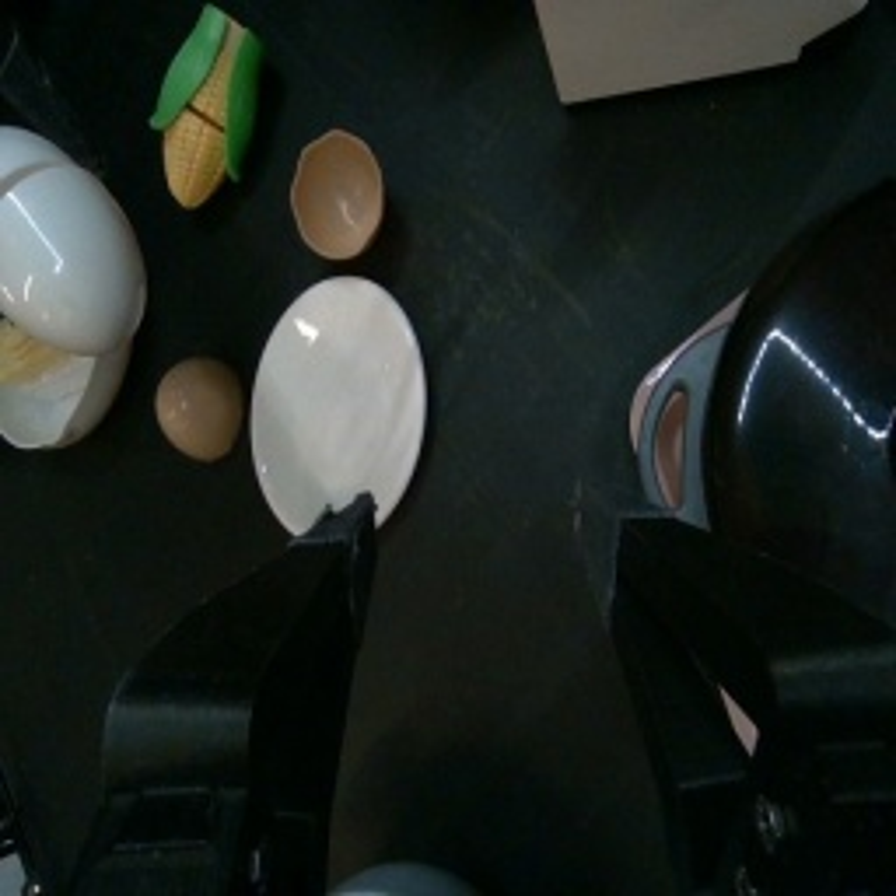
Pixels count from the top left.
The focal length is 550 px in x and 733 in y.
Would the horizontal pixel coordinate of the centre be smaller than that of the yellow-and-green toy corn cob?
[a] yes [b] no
b

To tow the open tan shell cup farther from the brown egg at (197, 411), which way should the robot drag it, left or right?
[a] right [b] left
a

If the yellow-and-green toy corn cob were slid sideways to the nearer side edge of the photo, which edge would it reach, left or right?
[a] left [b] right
a

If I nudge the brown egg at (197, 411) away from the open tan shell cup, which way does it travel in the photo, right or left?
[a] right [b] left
b

